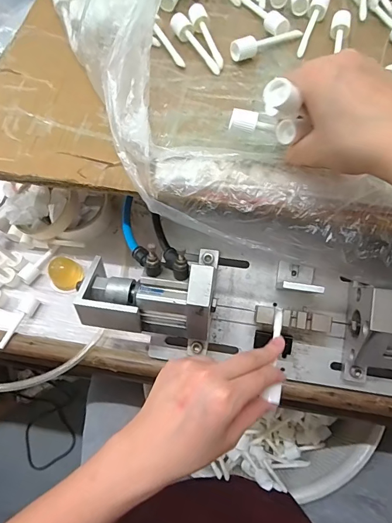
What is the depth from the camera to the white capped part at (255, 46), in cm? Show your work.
Opposite edges: (230, 53), (302, 31)
True size across the view ~ 7.5 cm
Size in pixels = sqrt((302 - 230)**2 + (53 - 31)**2) = 75 px
Focal length ~ 370 px
Distance = focal length * true size / size in pixels = 370 * 7.5 / 75 = 37.0 cm
